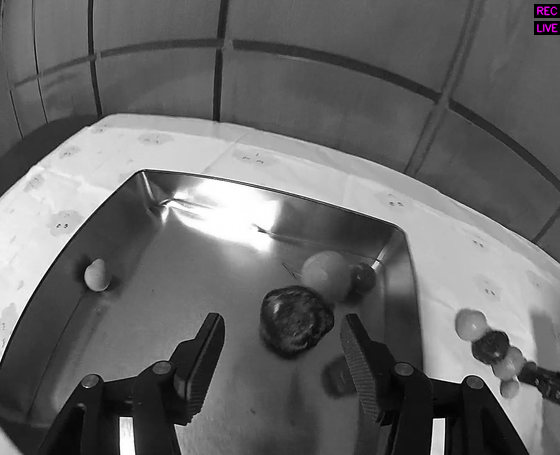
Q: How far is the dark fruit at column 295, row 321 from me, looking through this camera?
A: about 16.3 cm
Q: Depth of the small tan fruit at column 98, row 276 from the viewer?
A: about 17.4 cm
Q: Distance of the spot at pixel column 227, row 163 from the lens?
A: about 34.5 cm
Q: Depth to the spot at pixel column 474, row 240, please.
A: about 32.5 cm
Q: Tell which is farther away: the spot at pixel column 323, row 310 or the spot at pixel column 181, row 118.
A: the spot at pixel column 181, row 118
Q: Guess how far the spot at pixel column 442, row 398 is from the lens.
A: about 5.6 cm
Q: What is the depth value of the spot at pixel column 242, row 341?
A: about 18.0 cm
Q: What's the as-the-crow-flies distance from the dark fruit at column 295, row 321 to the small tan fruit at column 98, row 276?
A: about 16.8 cm
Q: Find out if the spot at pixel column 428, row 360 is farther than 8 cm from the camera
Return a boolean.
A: true
